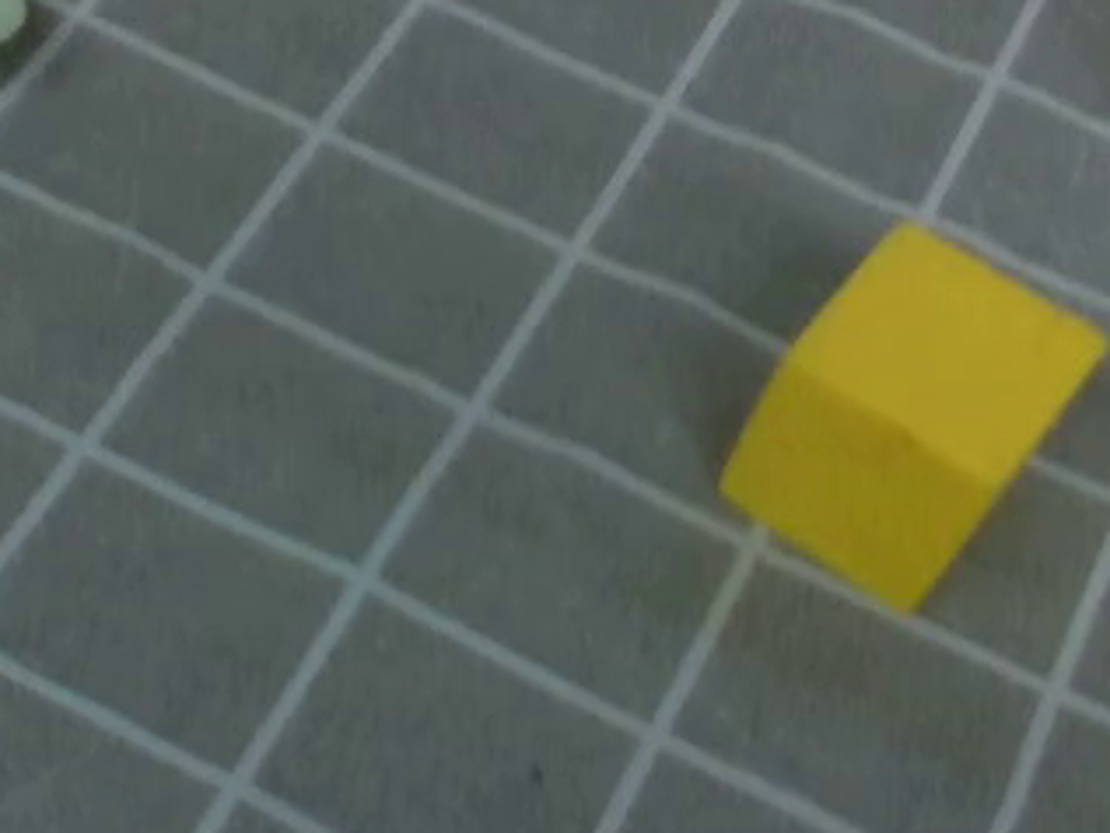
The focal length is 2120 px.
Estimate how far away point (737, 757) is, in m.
0.306
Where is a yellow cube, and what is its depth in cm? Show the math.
Location: (912, 400)
Opposite edges: (803, 548), (1001, 277)
Span in the image = sqrt((1001 - 803)**2 + (548 - 277)**2) = 336 px
Actual span ~ 4.8 cm
Depth = focal length * actual span / span in the image = 2120 * 4.8 / 336 = 30.3 cm
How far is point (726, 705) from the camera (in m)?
0.310
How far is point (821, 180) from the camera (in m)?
0.368
